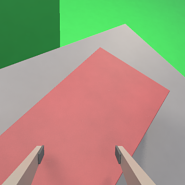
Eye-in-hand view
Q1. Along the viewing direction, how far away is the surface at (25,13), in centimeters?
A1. I'd say 56.9 centimeters.

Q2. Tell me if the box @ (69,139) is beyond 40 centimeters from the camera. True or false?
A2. False

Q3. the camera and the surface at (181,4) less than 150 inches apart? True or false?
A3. True

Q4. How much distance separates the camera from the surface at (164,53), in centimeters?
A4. It's about 132.3 centimeters away.

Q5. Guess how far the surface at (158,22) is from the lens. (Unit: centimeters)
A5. I'd say 155.2 centimeters.

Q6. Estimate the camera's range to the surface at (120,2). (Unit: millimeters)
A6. The depth is 1638 millimeters.

